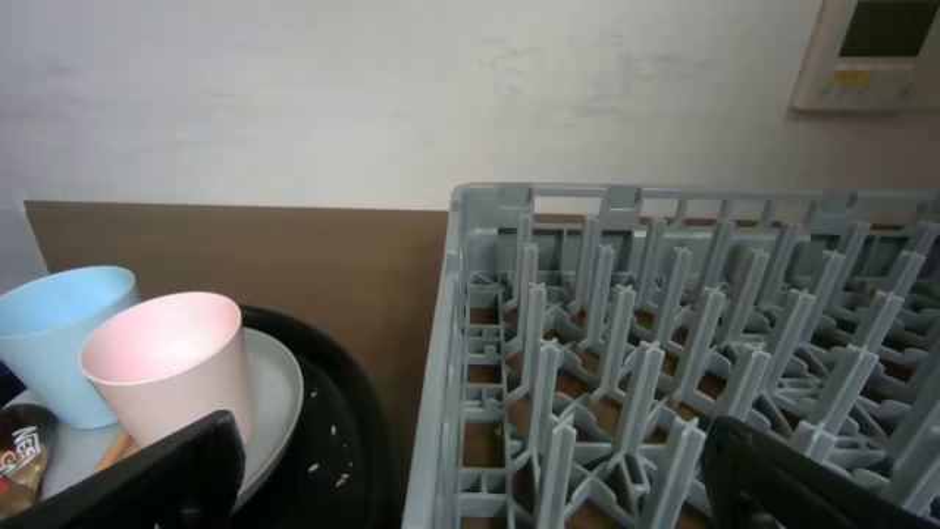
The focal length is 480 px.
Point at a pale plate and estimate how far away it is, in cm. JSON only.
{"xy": [275, 376], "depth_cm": 33.7}
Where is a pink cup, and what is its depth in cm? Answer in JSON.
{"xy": [162, 360], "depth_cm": 28.2}
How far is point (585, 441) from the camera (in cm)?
28.7
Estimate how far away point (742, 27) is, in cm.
51.7
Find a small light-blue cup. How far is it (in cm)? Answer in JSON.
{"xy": [53, 309], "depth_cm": 30.2}
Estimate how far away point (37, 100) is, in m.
0.59
